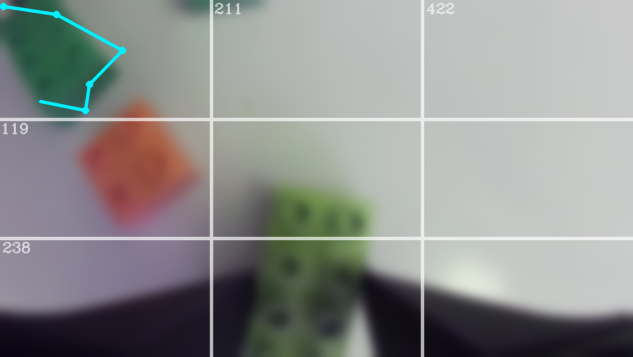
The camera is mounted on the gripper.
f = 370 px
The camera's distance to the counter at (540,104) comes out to 142 millimeters.
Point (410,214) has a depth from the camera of 132 millimeters.
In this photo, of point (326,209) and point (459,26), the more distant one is point (459,26).
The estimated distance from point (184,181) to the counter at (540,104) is 151 millimeters.
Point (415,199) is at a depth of 132 millimeters.
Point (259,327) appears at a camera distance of 105 millimeters.
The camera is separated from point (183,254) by 124 millimeters.
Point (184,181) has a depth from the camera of 114 millimeters.
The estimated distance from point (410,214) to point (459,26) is 85 millimeters.
